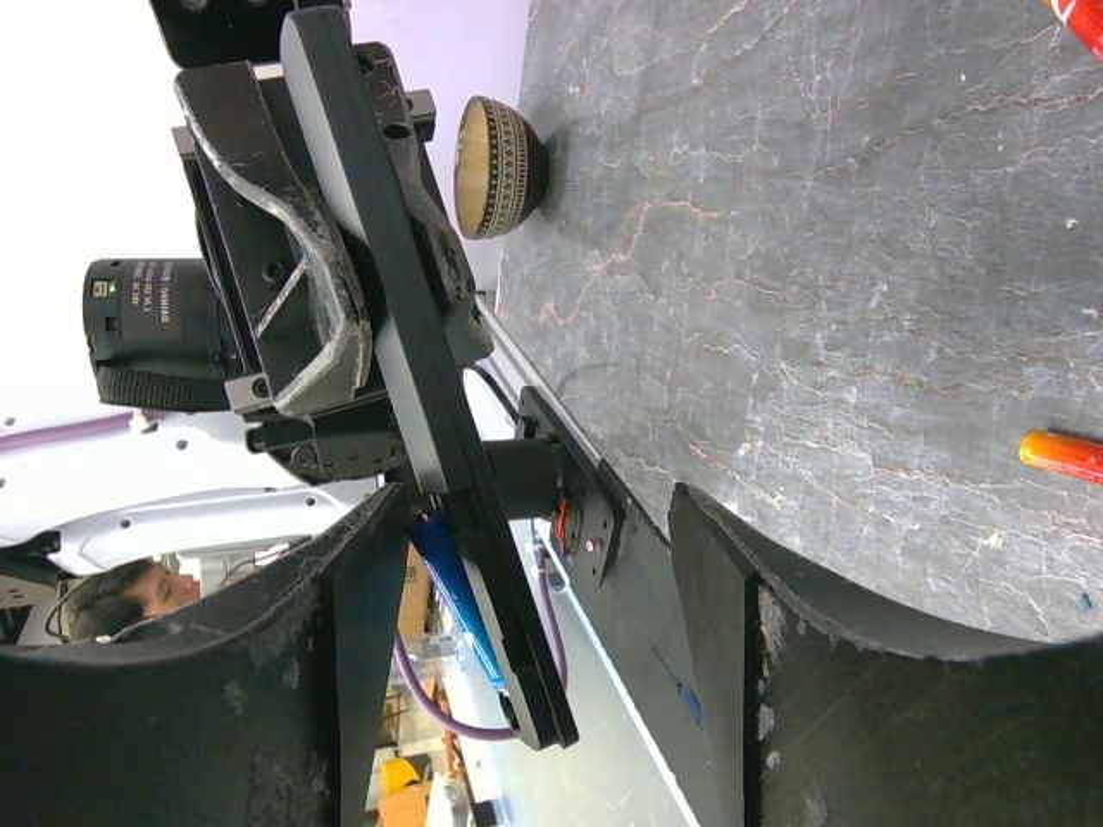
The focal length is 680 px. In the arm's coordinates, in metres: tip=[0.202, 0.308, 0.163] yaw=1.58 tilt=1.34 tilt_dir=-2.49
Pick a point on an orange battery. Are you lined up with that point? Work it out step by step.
Orange battery: at (1052, 452)
Going straight down, the gripper lands at: (1006, 470)
Offset right in the picture ≈ 0.019 m
Offset up in the picture ≈ 0.007 m
Picture right, in the arm's axes = (cos(yaw), sin(yaw)) = (cos(1.58), sin(1.58)) = (-0.009, 1.000)
Picture up, in the arm's axes = (-sin(yaw), cos(yaw)) = (-1.000, -0.009)
Move = offset right · picture right + offset up · picture up = 0.019 · (-0.009, 1.000) + 0.007 · (-1.000, -0.009) = (-0.007, 0.019) m
Goal = tip + move = (0.202, 0.308) + (-0.007, 0.019) = (0.195, 0.327) m
Distance to move = √((-0.007)² + 0.019²) = 0.02025 m
Lined up (within 0.02 m)? 0.02025 ≥ 0.02, so no
